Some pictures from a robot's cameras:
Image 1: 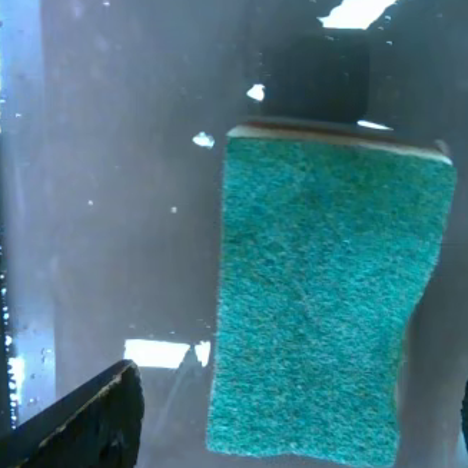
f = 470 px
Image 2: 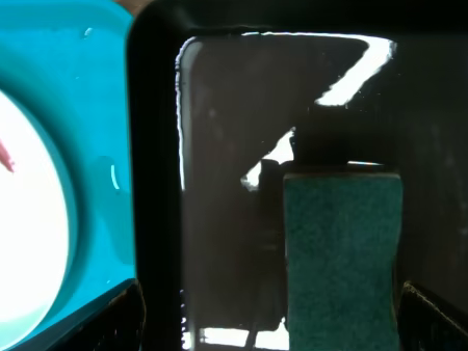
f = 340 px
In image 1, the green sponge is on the right.
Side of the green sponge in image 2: right.
